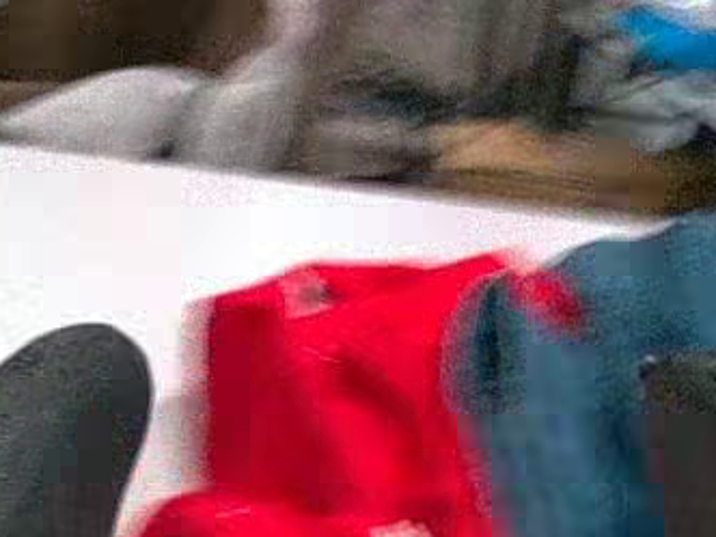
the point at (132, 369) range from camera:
10 centimeters
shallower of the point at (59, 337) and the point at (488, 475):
the point at (59, 337)
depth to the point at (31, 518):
7 centimeters
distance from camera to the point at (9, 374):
8 centimeters
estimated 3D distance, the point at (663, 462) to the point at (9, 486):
7 centimeters
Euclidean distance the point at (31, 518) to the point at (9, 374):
2 centimeters
